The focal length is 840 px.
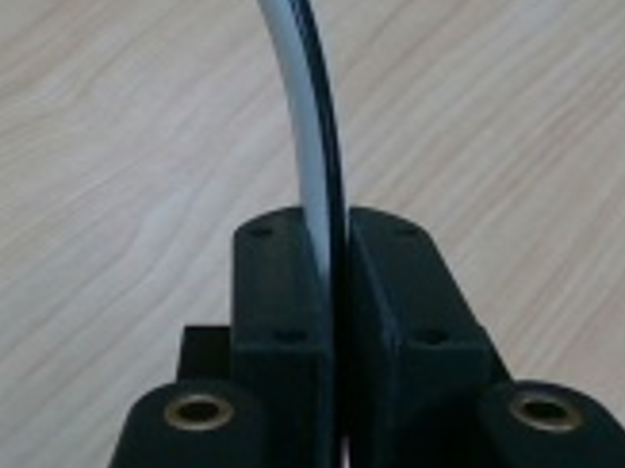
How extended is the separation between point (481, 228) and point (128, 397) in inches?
4.84

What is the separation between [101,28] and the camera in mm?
285

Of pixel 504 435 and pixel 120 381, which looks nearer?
pixel 504 435

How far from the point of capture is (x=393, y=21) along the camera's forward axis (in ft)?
1.015

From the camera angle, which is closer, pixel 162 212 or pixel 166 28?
pixel 162 212

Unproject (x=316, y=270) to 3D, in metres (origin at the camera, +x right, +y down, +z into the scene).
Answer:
(0.000, 0.004, 0.097)

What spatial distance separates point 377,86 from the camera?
293mm

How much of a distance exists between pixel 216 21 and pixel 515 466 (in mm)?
251

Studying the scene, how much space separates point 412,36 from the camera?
30.8 cm

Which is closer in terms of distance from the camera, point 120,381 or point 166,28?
point 120,381

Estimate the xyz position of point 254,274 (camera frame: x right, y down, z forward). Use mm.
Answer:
(-7, 5, 94)

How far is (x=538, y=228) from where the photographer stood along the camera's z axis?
10.82 inches

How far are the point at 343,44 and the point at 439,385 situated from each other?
0.770 ft

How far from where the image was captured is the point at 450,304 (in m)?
0.088

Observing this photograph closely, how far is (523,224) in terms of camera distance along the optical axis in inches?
10.82

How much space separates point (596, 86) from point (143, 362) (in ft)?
0.629

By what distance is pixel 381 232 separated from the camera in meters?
0.106
